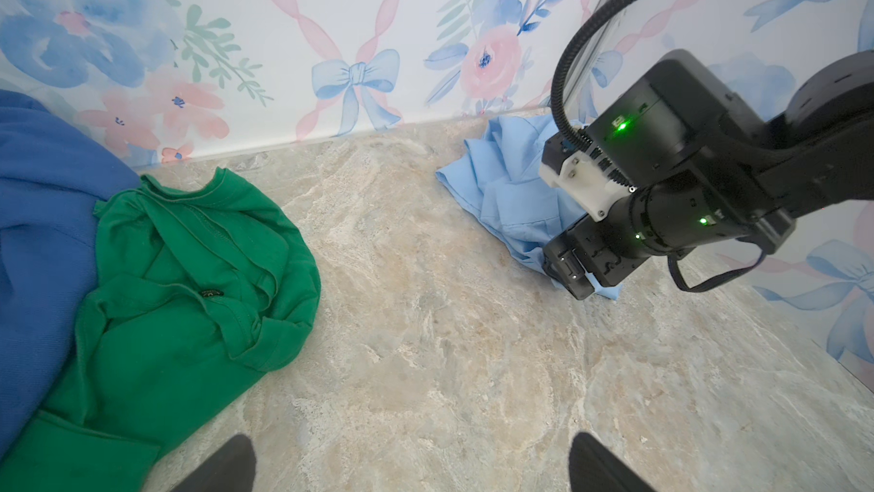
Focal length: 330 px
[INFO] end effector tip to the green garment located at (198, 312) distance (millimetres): 264
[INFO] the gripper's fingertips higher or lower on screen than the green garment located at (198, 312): lower
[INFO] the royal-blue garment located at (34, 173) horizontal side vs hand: left
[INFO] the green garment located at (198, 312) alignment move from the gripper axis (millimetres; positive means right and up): (-183, -75)
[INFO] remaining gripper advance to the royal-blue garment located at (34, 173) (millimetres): 208
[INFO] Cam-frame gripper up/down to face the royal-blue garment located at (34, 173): up
